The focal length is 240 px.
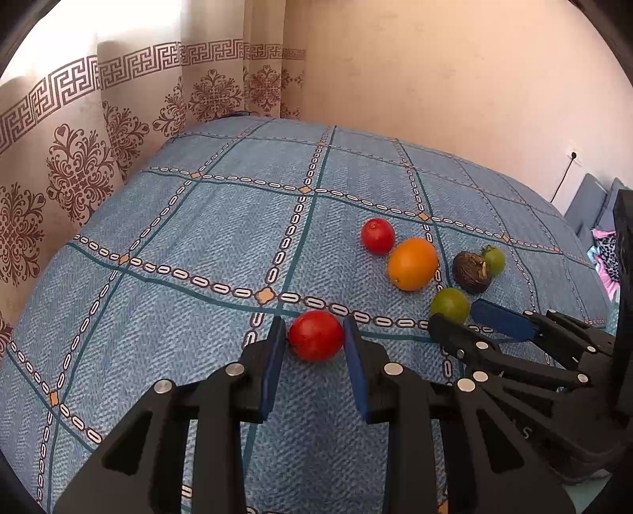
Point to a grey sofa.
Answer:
[590,202]

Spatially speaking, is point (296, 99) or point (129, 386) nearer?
point (129, 386)

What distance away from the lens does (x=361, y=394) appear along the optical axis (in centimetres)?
7.3

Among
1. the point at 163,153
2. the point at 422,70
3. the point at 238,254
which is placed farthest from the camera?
the point at 422,70

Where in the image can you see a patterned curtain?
(79, 138)

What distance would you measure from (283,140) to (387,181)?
0.530 ft

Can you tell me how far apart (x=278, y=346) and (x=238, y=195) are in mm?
164

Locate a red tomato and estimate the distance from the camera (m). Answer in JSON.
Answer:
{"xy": [315, 335], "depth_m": 0.111}

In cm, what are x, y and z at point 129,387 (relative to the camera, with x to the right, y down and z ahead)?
(-10.5, 7.2, 9.5)

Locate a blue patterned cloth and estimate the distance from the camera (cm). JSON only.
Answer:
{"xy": [198, 222], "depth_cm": 18.9}

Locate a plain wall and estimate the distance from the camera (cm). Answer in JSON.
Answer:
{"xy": [455, 79], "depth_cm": 68.5}

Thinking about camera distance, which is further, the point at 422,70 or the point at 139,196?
the point at 422,70

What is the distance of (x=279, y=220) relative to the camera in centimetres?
20.0

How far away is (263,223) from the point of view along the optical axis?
195 millimetres

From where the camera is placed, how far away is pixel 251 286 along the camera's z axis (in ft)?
0.502

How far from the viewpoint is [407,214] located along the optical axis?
234 millimetres

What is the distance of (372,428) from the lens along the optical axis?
105 mm

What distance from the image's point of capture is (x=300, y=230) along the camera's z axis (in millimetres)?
194

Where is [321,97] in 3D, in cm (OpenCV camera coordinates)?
(3.5, -72.3, 89.8)

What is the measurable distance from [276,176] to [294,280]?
0.454 feet

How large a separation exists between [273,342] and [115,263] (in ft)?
0.506

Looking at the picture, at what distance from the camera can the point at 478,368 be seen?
89mm
